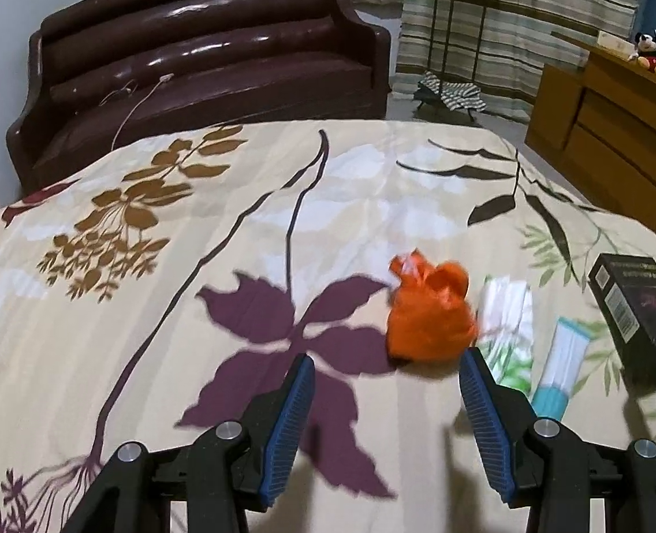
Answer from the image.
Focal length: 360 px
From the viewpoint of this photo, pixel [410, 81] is 1962mm away.
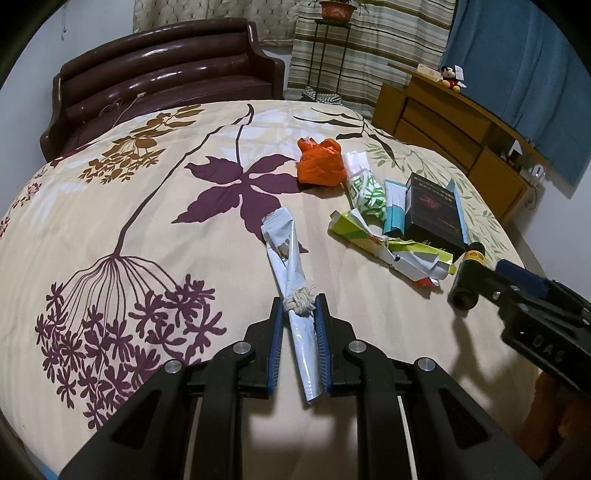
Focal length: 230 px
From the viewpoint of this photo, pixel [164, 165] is 196mm away.
